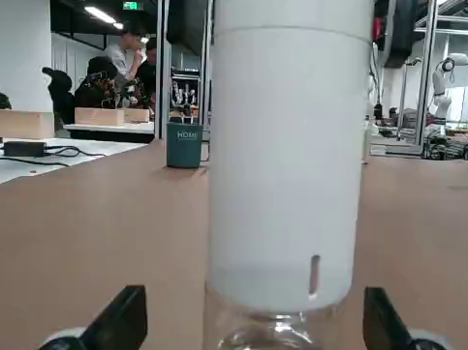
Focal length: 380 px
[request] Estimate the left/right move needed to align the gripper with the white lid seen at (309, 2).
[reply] right: 0.018 m
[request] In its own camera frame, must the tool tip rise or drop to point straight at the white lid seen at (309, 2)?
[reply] up
